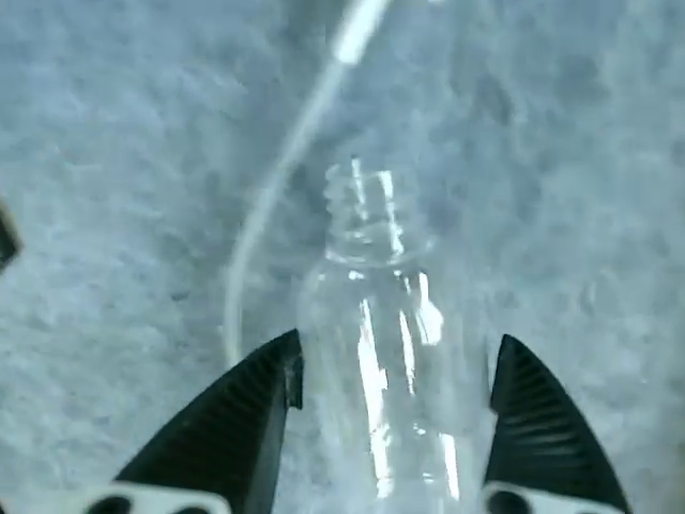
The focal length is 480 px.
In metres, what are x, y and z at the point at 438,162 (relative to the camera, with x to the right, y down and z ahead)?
(0.020, -0.023, 0.116)

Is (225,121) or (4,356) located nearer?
(225,121)

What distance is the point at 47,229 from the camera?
0.410 ft

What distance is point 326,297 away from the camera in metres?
0.124

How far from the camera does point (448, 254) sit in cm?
12.3

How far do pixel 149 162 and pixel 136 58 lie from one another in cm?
2.3

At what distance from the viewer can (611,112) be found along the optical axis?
0.362 feet

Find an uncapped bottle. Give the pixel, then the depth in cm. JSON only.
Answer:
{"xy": [375, 321], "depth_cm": 12.6}

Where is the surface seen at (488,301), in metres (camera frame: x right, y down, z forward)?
(0.036, 0.012, 0.129)

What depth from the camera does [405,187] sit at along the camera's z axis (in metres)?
0.118

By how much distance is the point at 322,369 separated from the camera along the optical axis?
0.436 feet

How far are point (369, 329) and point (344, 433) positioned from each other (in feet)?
0.120

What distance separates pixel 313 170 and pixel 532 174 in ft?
0.173

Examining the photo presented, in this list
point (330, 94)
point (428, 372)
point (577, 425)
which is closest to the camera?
point (577, 425)

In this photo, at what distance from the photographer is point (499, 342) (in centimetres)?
13.2

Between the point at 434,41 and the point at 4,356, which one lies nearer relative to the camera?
the point at 434,41

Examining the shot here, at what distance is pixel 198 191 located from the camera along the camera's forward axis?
120mm
